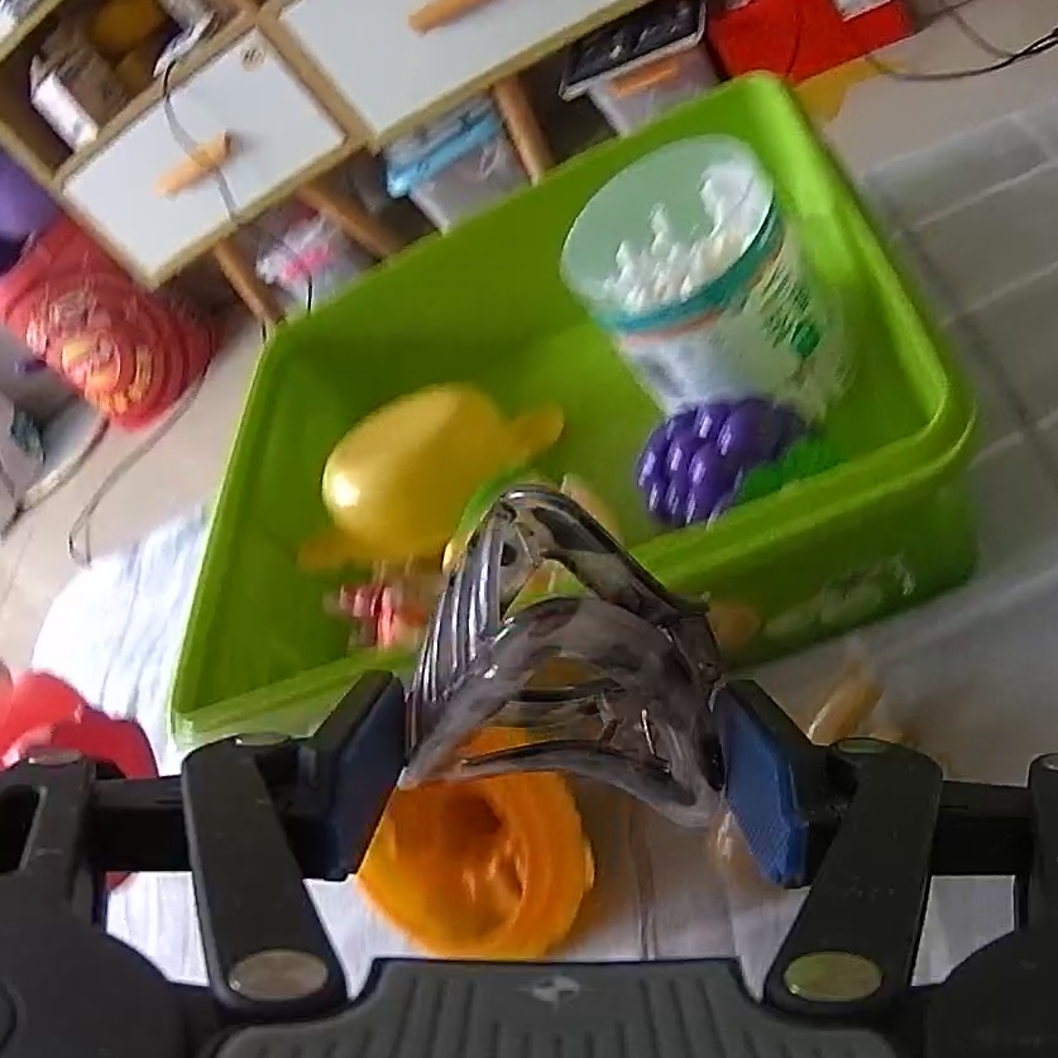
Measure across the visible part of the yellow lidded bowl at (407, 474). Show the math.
True size ≈ 9.0 cm
Edges: (318, 568), (490, 398)
Size in the image = √((490 - 318)² + (568 - 398)²) = 242 px
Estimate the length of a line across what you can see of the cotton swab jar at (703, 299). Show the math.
True size ≈ 6.1 cm
Edges: (616, 343), (802, 251)
Size in the image = √((802 - 616)² + (343 - 251)²) = 208 px
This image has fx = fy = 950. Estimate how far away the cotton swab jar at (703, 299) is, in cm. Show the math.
Depth = focal length × true size / size in the image = 950 × 6.1 / 208 = 27.9 cm
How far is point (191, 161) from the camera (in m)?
1.057
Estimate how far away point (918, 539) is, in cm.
21.5
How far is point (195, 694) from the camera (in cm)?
28.3
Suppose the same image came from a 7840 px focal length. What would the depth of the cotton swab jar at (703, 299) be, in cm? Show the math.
Depth = focal length × true size / size in the image = 7840 × 6.1 / 208 = 229.9 cm
